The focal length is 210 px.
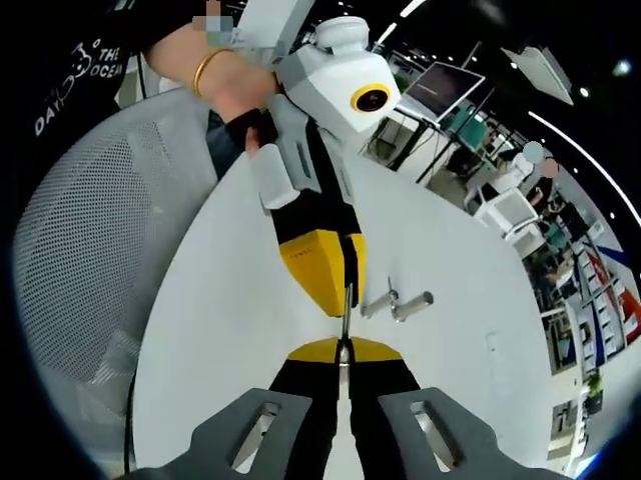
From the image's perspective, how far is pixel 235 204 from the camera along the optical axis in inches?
11.32

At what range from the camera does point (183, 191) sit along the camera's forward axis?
245 millimetres

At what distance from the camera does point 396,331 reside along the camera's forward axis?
10.70 inches

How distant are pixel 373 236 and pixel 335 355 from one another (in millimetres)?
293

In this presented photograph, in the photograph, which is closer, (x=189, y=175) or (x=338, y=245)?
(x=338, y=245)

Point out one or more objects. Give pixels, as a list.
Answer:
- thin cotter pin (345, 317)

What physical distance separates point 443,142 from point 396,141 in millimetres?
644

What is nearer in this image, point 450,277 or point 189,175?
point 189,175

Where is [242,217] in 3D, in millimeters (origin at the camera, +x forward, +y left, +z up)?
(281, 129, 38)

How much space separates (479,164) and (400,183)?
4112mm

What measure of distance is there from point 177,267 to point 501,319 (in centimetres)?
67.3

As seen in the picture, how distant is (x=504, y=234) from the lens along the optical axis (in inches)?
64.40

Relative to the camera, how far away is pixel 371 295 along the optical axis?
29.2cm

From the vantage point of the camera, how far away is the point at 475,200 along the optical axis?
171.7 cm

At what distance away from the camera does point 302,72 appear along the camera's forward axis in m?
0.090

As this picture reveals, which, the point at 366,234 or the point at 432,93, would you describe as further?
the point at 432,93

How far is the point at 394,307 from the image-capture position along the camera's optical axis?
11.53 inches

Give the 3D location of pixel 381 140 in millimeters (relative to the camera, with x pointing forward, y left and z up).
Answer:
(2392, -592, 1296)
